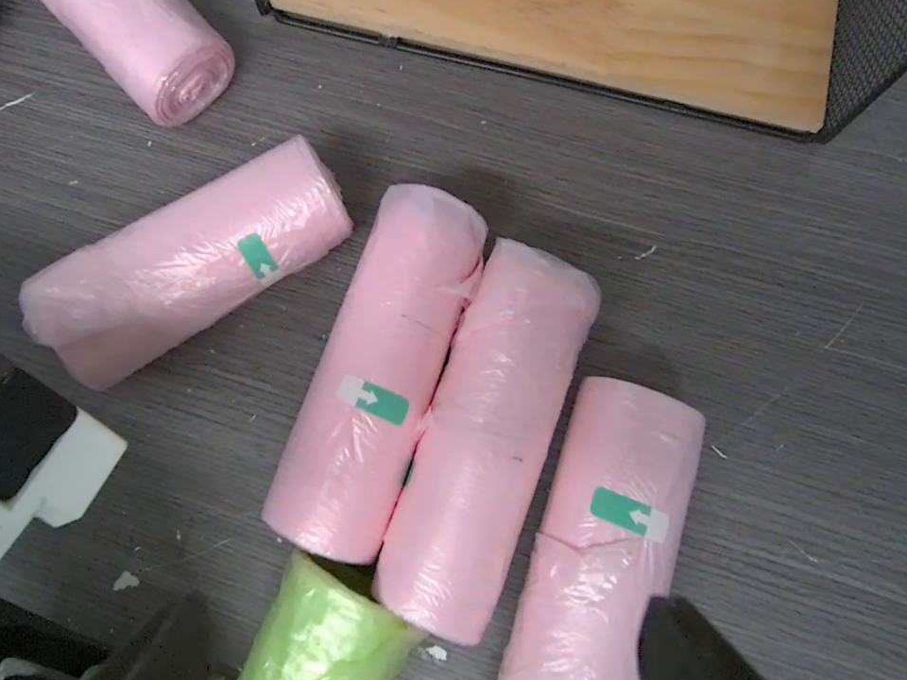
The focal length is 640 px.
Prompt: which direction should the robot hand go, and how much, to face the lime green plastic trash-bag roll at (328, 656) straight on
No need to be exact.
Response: 39 mm left / 123 mm down

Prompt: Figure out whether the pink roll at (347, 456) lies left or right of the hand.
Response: left

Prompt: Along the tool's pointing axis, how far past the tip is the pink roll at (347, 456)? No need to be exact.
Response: 120 mm

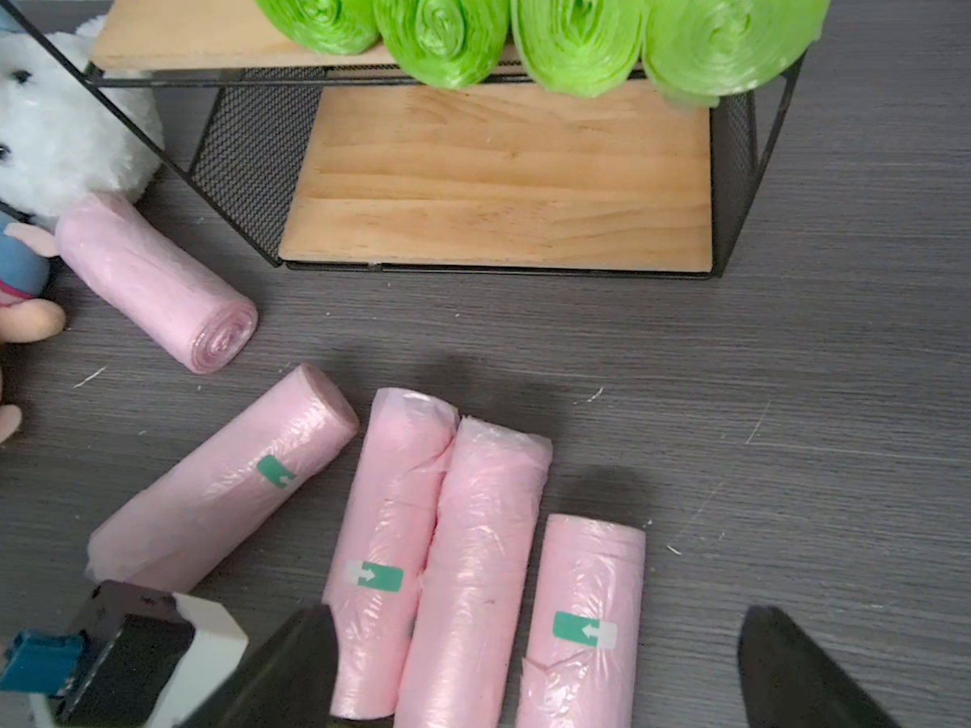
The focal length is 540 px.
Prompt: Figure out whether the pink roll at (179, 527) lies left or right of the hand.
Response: left

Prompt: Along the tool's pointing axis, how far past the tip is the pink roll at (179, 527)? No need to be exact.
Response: 141 mm

